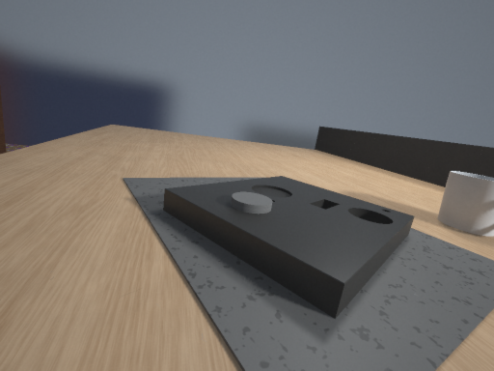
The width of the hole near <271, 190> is 5.2 centimeters.
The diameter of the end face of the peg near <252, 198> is 4.1 centimeters.
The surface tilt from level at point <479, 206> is 86°.
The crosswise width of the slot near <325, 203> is 2.0 centimeters.
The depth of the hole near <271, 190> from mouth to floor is 0.4 centimeters.
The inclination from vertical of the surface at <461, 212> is 4°.
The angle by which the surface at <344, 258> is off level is 0°.
